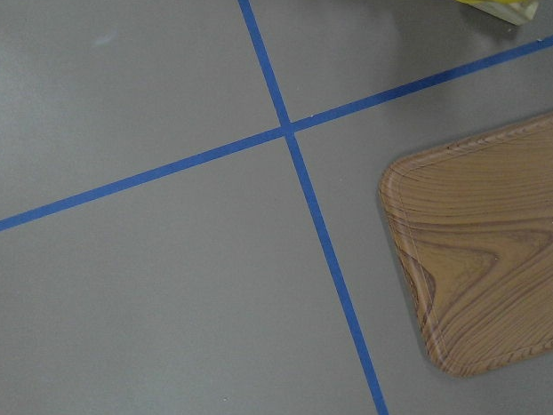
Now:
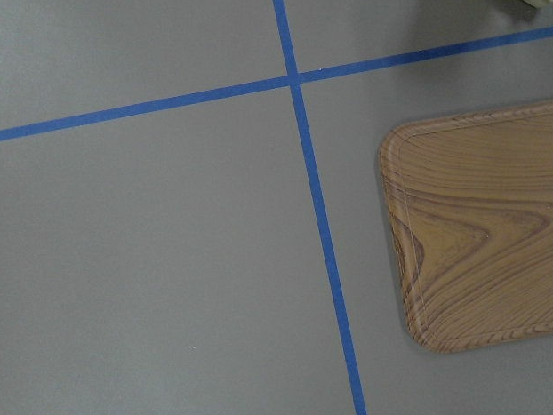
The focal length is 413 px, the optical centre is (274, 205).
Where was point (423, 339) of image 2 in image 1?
[445, 366]
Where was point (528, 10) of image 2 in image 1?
[509, 28]
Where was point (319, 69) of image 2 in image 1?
[311, 116]
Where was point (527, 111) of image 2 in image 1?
[520, 131]
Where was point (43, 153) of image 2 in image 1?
[58, 232]
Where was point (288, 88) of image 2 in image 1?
[283, 138]
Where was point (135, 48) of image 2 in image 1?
[132, 120]
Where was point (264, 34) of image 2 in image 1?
[253, 89]
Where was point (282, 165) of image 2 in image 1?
[286, 214]
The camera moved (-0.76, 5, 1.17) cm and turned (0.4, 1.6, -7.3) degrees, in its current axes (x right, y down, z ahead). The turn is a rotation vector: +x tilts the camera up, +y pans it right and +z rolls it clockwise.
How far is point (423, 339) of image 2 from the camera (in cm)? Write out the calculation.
In image 1: (445, 366)
Lens distortion: small
Without the rotation = (445, 366) rotated by (-0.4, -1.6, 7.3) degrees = (410, 387)
Parallax in y = 387 - 339 = 48 px
Pixels from centre = 387 - 205 = 182 px
Depth = (focal length * move down - pixels from centre * move ahead) / parallax = (413 * 5 - 182 * 1.17) / 48 = (2065 - 212.94) / 48 = 1852.06 / 48 = 38.6 cm
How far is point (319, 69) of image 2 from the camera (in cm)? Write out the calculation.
In image 1: (311, 116)
Lens distortion: small
Without the rotation = (311, 116) rotated by (-0.4, -1.6, 7.3) degrees = (310, 124)
Parallax in y = 124 - 69 = 55 px
Pixels from centre = 124 - 205 = -81 px
Depth = (focal length * move down - pixels from centre * move ahead) / parallax = (413 * 5 - (-81) * 1.17) / 55 = (2065 - (-94.77)) / 55 = 2159.77 / 55 = 39.3 cm
